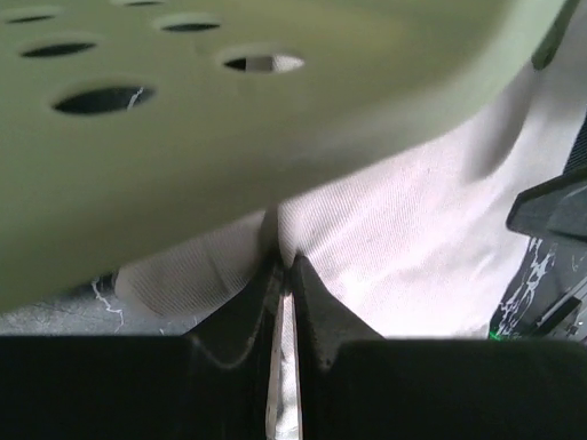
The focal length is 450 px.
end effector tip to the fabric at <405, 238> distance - 0.048 m
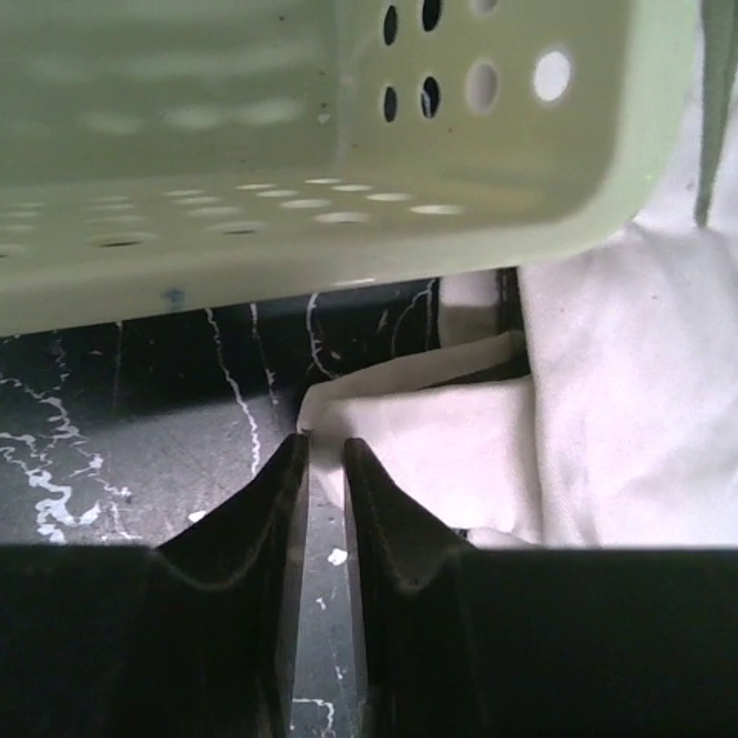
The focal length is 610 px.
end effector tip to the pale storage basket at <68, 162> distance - 0.086 m
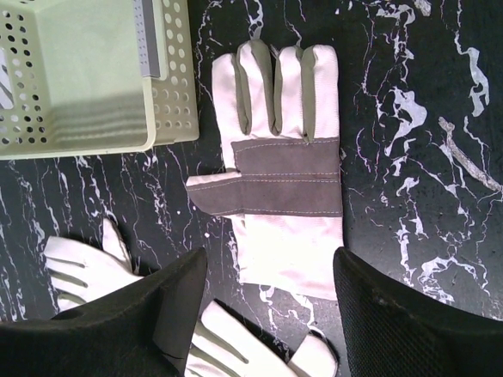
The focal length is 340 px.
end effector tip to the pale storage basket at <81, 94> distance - 0.441 m
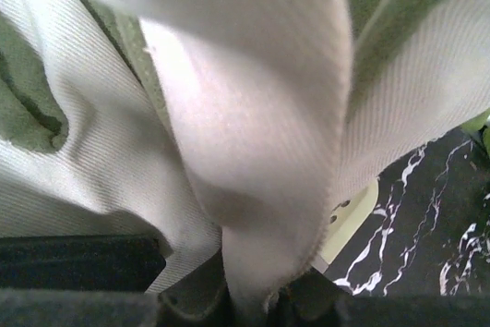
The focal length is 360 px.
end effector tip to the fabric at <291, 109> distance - 0.093 m
